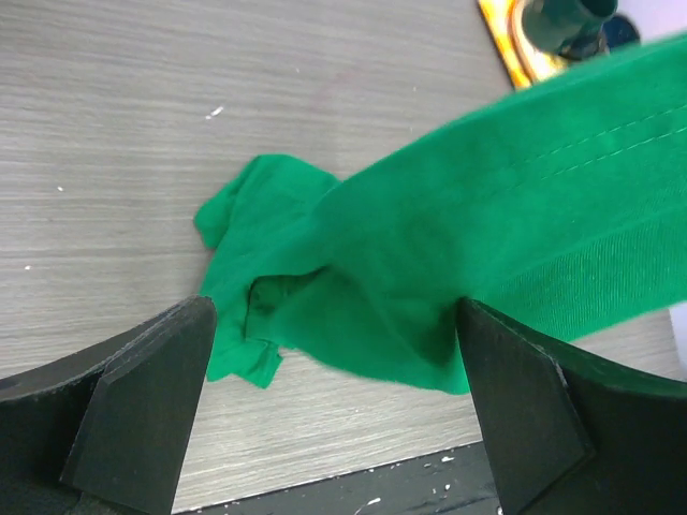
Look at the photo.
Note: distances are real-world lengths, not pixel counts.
Distance between pixel (x=195, y=27) and pixel (x=227, y=111) please
Roughly is fine.
Answer:
In the real scene, pixel (x=195, y=27) and pixel (x=227, y=111) are separated by 10 cm, point to point.
How much extra depth does pixel (x=22, y=315) have over pixel (x=456, y=357)? Roughly is fine.
Answer:
How much farther pixel (x=22, y=315) is than pixel (x=456, y=357) from the camera: 18 cm.
How far away from the viewer does pixel (x=97, y=133) sit? Roughly is fine.
Answer:
Pixel (x=97, y=133) has a depth from the camera of 38 cm.
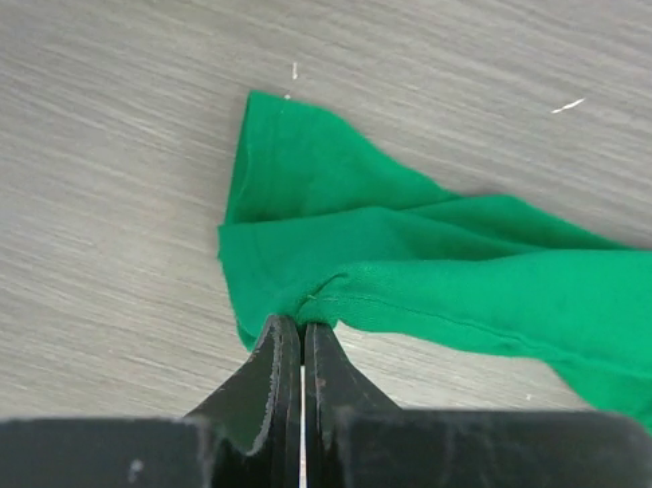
Distance between pixel (x=346, y=294) and pixel (x=301, y=326) please
Roughly is fine.
Answer:
In the real scene, pixel (x=346, y=294) and pixel (x=301, y=326) are separated by 21 cm, point to point.
How much extra depth does pixel (x=404, y=276) have over pixel (x=313, y=408)? Roughly is fine.
Answer:
How much farther pixel (x=404, y=276) is than pixel (x=313, y=408) from the camera: 25 cm.
How far away from the viewer does pixel (x=176, y=153) sit? Roughly is fine.
Answer:
Pixel (x=176, y=153) has a depth from the camera of 34 cm.
